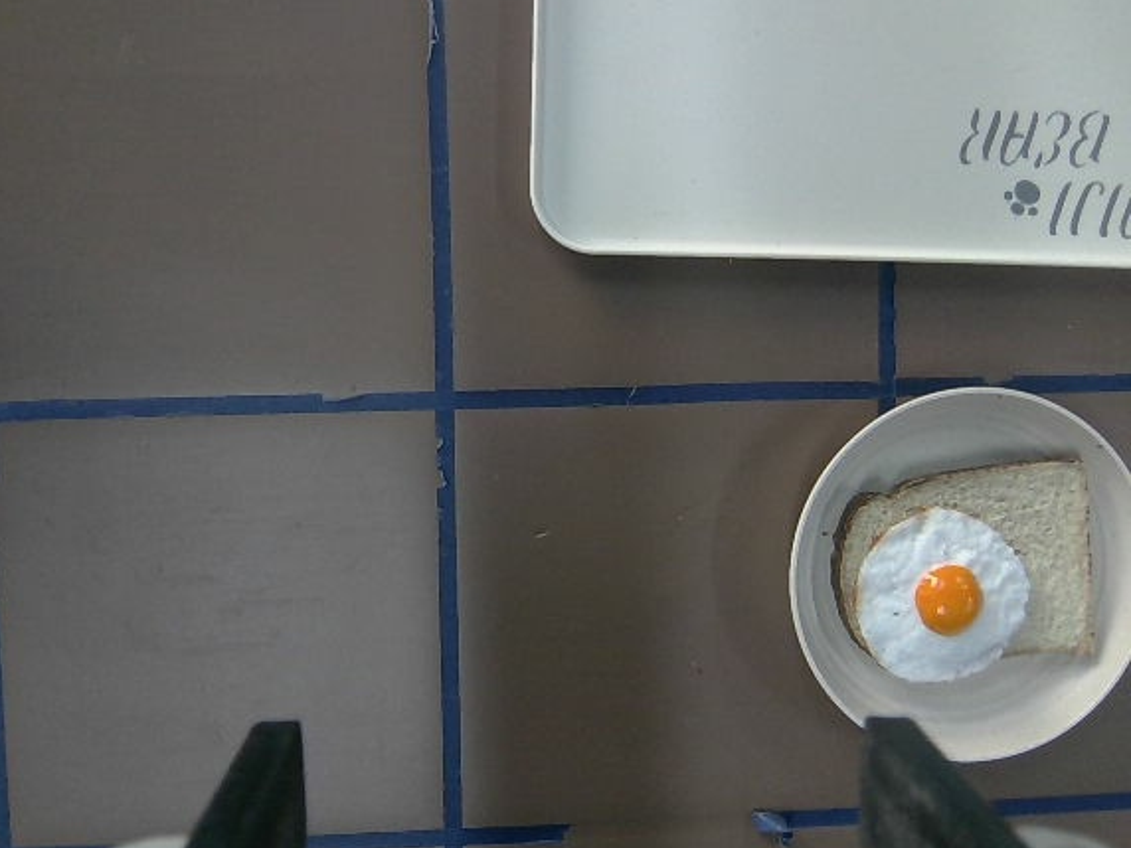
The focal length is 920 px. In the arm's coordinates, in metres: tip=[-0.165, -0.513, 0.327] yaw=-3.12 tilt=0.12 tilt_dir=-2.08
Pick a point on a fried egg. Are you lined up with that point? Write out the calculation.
Fried egg: pixel (944, 588)
Spot straight below the gripper: (494, 518)
Error right in the image: about 0.228 m
Error up in the image: about -0.039 m
Image right, in the arm's axes = (cos(yaw), sin(yaw)) = (cos(-3.12), sin(-3.12)) = (-1.000, -0.022)
Image up, in the arm's axes = (-sin(yaw), cos(yaw)) = (0.022, -1.000)
Move = error right * image right + error up * image up = 0.228 * (-1.000, -0.022) + (-0.039) * (0.022, -1.000) = (-0.229, 0.034) m
Goal = tip + move = (-0.165, -0.513) + (-0.229, 0.034) = (-0.394, -0.479) m
Length of the move = sqrt((-0.229)^2 + 0.034^2) = 0.232 m
Lined up (within 0.02 m)? 0.232 >= 0.02, so no
